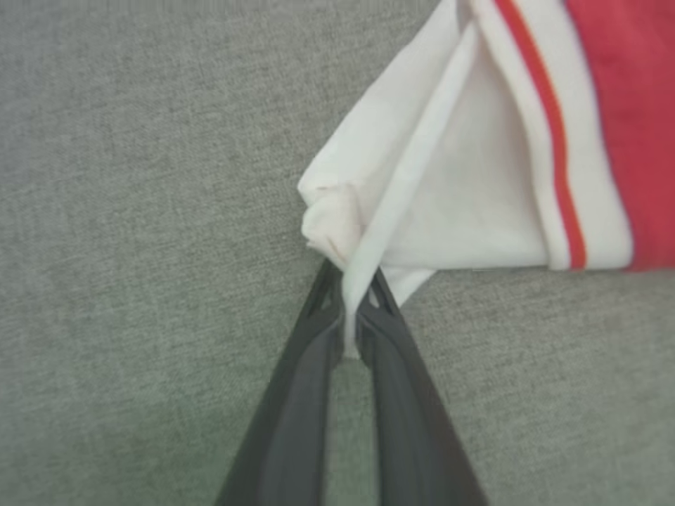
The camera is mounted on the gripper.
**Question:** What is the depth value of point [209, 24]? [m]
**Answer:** 0.102

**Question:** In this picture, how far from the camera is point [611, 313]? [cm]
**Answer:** 9.9

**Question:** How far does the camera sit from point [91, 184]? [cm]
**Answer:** 9.9

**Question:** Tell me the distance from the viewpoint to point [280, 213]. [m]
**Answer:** 0.098

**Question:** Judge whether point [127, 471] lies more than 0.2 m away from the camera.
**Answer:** No.

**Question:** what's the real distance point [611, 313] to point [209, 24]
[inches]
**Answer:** 5.9

